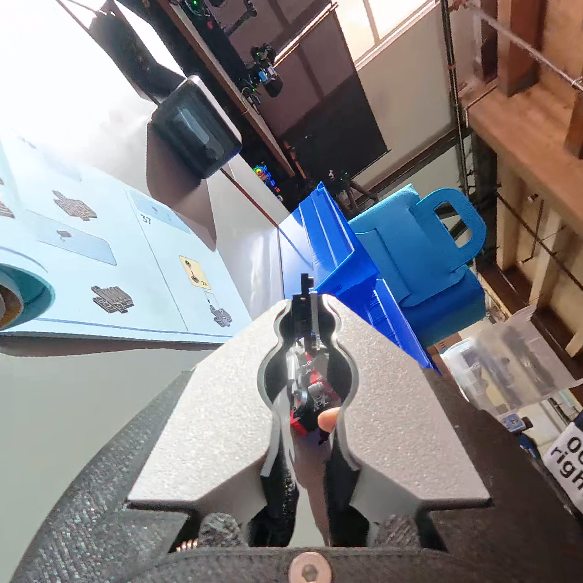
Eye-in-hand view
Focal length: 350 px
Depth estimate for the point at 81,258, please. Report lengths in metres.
0.18 m
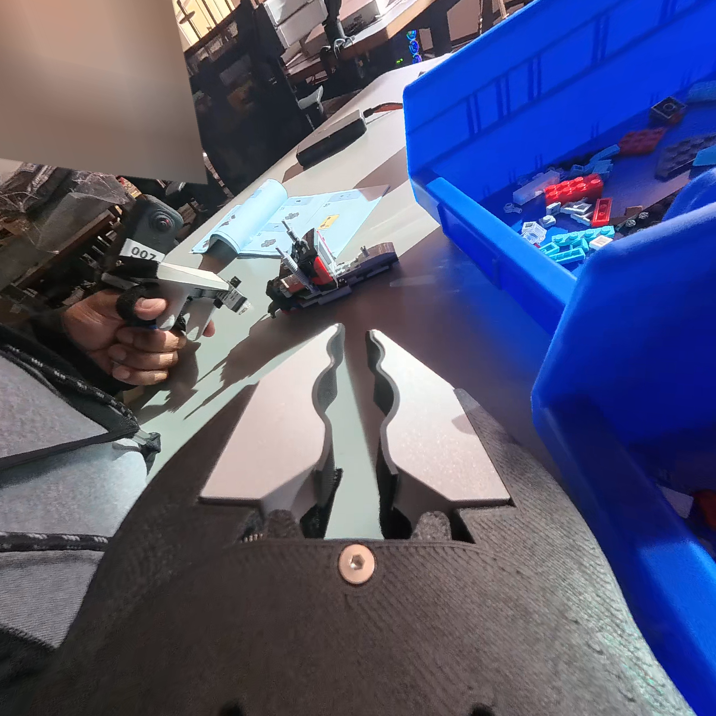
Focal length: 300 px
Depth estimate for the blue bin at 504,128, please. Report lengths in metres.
0.23 m
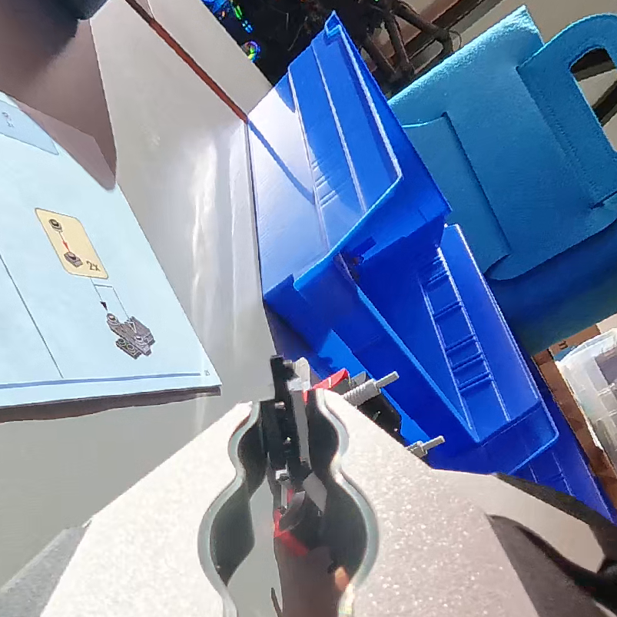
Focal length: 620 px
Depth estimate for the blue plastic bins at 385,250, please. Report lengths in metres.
0.68 m
